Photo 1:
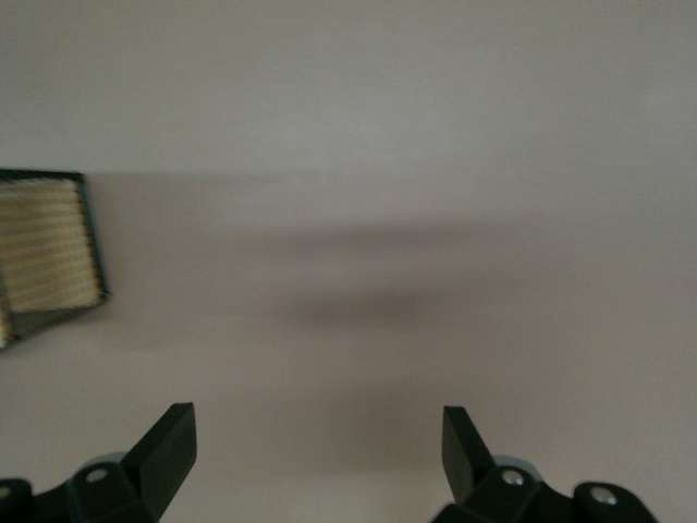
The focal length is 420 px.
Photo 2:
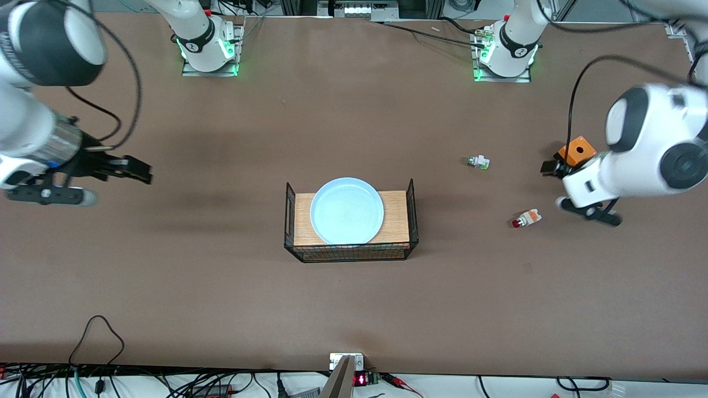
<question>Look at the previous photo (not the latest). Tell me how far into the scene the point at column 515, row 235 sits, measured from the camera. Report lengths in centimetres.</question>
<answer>50.0</answer>
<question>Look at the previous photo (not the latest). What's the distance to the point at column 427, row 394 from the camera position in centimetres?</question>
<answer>53.8</answer>
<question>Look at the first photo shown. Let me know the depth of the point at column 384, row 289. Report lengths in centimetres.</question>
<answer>51.4</answer>
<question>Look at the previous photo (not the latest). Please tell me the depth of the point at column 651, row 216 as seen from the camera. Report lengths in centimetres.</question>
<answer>49.3</answer>
